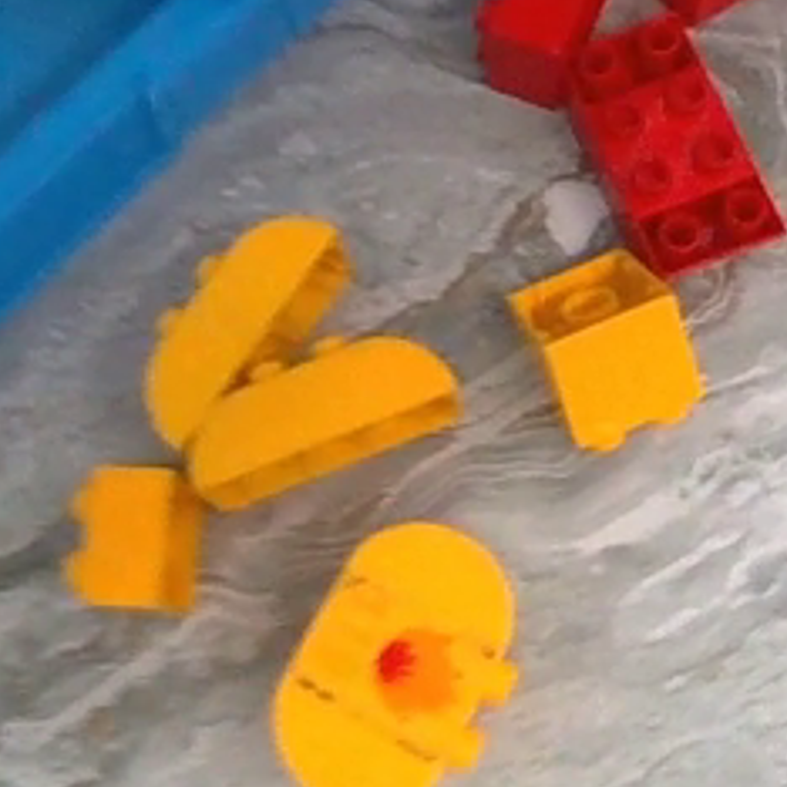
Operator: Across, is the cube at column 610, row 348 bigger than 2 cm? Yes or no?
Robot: Yes
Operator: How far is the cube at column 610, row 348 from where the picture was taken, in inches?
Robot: ~11.7 in
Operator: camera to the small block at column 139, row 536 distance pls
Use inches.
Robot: ~11.7 in
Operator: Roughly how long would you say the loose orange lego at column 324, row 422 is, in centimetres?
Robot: ~6.2 cm
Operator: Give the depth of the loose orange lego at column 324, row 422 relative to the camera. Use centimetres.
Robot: ~29.9 cm
